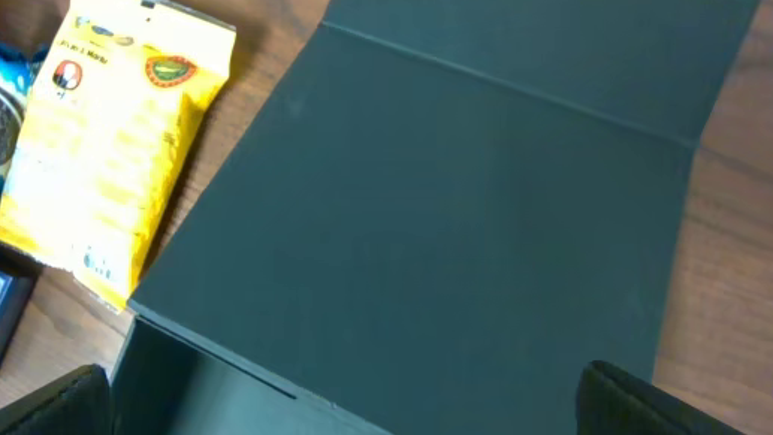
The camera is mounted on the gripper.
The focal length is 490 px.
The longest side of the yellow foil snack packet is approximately 16.8 centimetres.
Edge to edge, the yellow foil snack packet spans 9.8 centimetres.
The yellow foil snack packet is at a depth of 26.8 centimetres.
